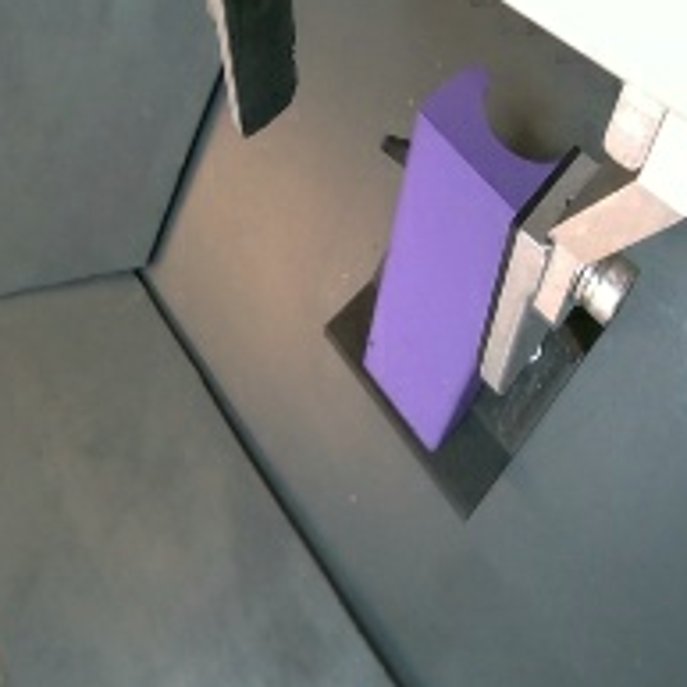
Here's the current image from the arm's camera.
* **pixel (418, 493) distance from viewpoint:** 36.7 centimeters
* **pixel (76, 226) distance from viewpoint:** 45.4 centimeters
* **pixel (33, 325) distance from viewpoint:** 47.0 centimeters
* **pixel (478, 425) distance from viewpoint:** 33.0 centimeters
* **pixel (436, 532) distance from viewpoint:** 36.3 centimeters
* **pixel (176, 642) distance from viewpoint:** 38.9 centimeters
